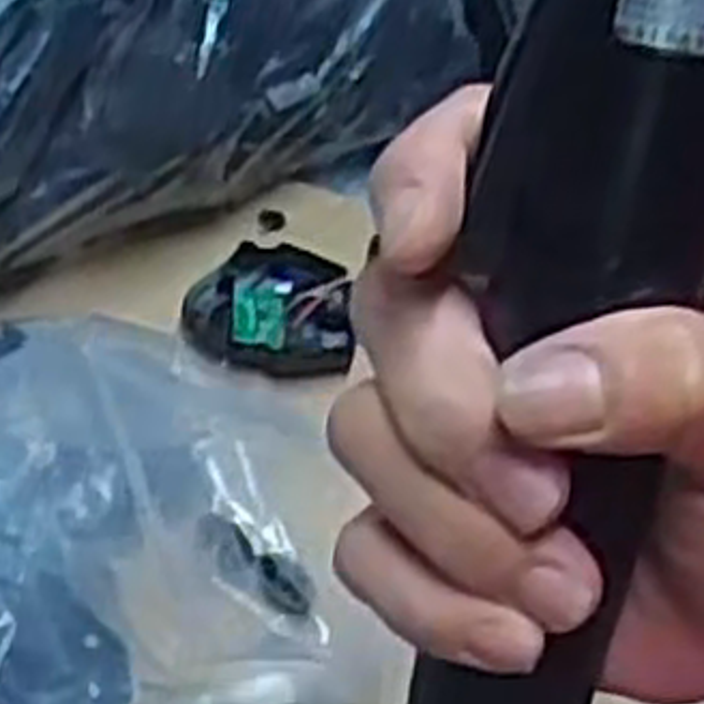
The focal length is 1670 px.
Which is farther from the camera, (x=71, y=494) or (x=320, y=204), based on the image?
(x=320, y=204)

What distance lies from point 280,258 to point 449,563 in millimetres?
319

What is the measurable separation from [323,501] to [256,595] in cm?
3.9

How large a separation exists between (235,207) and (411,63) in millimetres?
82

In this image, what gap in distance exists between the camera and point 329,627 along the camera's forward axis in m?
0.501

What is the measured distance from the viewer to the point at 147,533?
0.506m

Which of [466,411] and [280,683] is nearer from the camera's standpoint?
[466,411]

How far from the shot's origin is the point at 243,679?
1.591 feet

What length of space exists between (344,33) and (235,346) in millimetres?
119

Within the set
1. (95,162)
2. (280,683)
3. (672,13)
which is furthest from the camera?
(95,162)

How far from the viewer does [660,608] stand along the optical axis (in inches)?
12.72

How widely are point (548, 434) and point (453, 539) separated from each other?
30mm

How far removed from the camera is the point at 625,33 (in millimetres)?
266

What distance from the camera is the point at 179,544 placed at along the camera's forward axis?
510mm

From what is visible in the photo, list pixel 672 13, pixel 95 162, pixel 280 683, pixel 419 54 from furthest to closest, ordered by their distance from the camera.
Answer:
pixel 419 54 → pixel 95 162 → pixel 280 683 → pixel 672 13

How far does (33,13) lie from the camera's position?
51.2 centimetres

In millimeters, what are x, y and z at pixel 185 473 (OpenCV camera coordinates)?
(-52, 38, 520)

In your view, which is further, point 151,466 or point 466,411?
point 151,466

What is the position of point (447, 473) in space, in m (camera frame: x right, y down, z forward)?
(0.016, 0.021, 0.286)

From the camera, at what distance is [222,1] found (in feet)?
1.858

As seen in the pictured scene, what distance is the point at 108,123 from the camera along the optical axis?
1.817ft

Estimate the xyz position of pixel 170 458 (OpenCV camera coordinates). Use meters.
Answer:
(-0.057, 0.033, 0.520)

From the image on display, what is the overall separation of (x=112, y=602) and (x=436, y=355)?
228 mm
